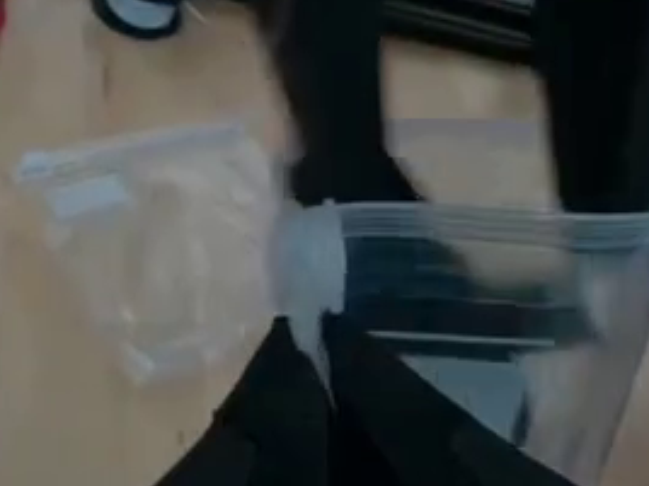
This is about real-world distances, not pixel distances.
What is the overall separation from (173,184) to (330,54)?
0.366m

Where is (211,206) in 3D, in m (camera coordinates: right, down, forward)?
(-0.068, -0.022, 0.466)

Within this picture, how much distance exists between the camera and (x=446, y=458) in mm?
69

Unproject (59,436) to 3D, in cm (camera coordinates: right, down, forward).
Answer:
(-12.0, 8.8, 34.8)

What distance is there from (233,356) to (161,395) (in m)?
0.047

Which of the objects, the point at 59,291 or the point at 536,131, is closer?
the point at 59,291

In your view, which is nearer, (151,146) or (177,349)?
(177,349)

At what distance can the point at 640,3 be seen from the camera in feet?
0.382

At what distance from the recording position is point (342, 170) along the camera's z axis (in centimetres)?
11.5

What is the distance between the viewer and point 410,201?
4.58 inches

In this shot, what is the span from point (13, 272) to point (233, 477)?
0.354 metres

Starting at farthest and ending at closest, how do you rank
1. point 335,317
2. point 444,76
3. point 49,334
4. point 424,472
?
point 444,76 → point 49,334 → point 335,317 → point 424,472

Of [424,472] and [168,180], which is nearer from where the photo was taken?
[424,472]

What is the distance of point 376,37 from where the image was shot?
0.353 feet

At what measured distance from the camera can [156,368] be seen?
0.390 meters

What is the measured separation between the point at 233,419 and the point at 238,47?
1.714ft

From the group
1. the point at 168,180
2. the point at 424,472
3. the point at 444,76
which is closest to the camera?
the point at 424,472

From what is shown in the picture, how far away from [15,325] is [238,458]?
334 mm

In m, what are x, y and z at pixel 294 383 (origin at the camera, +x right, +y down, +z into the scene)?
(-0.003, 0.015, 0.084)

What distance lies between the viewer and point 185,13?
22.24 inches

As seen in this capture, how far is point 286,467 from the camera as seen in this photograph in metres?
0.066

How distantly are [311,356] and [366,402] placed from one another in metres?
0.013

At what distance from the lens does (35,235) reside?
402 millimetres
